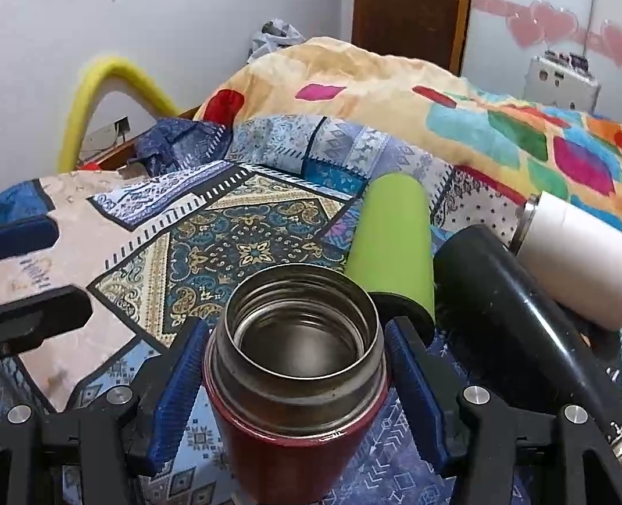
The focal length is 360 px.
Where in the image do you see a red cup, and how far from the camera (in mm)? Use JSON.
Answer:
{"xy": [299, 411], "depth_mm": 89}

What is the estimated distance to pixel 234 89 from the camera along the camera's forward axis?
730 mm

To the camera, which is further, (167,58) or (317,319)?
(167,58)

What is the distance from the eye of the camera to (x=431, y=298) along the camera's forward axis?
0.682 ft

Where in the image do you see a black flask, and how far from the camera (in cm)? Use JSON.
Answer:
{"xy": [532, 323], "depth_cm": 18.6}

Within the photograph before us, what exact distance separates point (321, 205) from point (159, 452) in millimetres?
328

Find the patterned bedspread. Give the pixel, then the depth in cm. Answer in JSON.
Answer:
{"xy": [212, 254], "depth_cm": 30.6}

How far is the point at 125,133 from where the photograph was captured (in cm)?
125.8

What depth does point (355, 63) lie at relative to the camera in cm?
77.6

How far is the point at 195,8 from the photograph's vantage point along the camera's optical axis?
4.086 feet

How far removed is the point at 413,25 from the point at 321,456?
9.266 feet

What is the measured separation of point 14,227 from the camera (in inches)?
5.16

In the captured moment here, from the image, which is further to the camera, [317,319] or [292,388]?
[317,319]

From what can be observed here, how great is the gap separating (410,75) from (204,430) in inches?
34.68

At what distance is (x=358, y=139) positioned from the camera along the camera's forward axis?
535mm

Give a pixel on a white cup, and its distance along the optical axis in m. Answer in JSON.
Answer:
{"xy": [590, 260], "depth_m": 0.221}

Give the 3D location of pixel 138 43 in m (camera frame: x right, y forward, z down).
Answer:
(-0.661, 1.097, -0.802)

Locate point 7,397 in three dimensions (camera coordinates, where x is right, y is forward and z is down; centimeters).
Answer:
(-23.8, 19.1, 11.9)

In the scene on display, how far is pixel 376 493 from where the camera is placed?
161 mm

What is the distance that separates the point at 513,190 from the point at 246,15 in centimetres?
165.8

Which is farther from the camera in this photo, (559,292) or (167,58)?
(167,58)

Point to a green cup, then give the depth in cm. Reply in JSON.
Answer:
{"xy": [395, 248], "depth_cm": 22.9}
